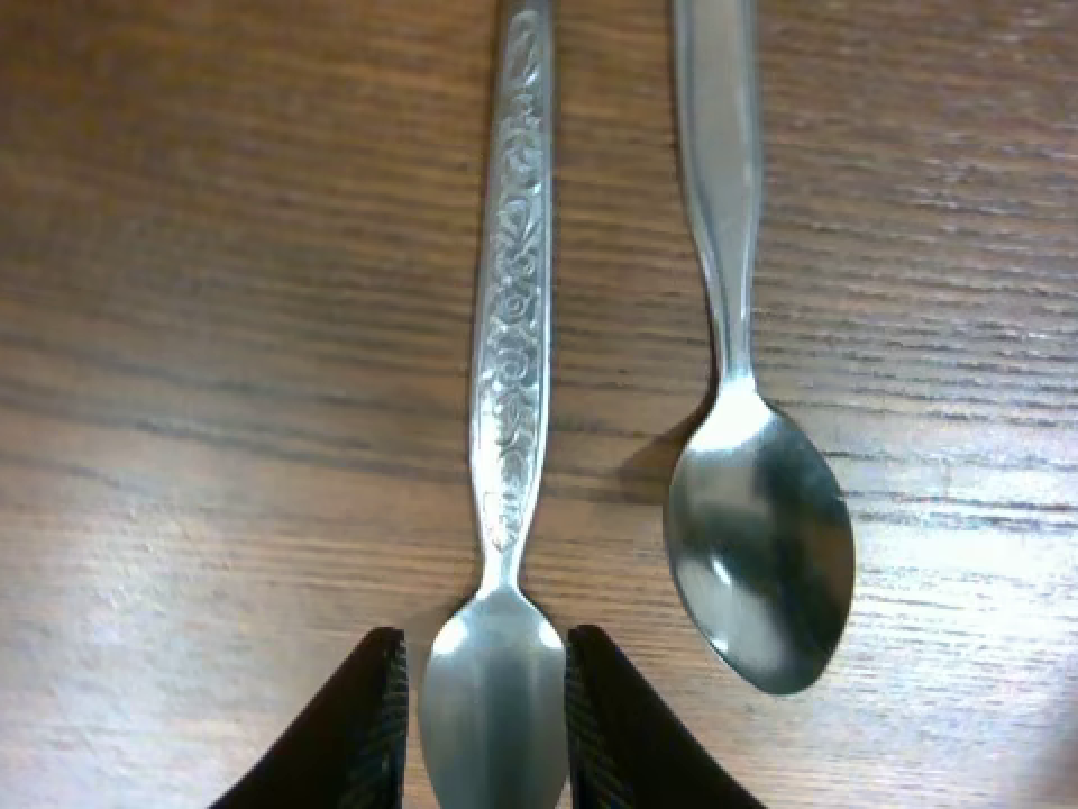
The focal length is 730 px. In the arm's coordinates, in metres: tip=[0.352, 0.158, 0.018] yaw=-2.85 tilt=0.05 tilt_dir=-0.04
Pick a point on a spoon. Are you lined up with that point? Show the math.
Spoon: at (755, 515)
Spot straight below the gripper: (493, 541)
Error right in the image ≈ 0.038 m
Error up in the image ≈ 0.013 m
Image right, in the arm's axes = (cos(yaw), sin(yaw)) = (cos(-2.85), sin(-2.85)) = (-0.958, -0.287)
Image up, in the arm's axes = (-sin(yaw), cos(yaw)) = (0.287, -0.958)
Move = error right × image right + error up × image up = 0.038 × (-0.958, -0.287) + 0.013 × (0.287, -0.958) = (-0.033, -0.023) m
New position = tip + move = (0.352, 0.158) + (-0.033, -0.023) = (0.319, 0.135) m
Distance to move = √((-0.033)² + (-0.023)²) = 0.040 m
Lined up (within 0.02 m)? 0.040 ≥ 0.02, so no
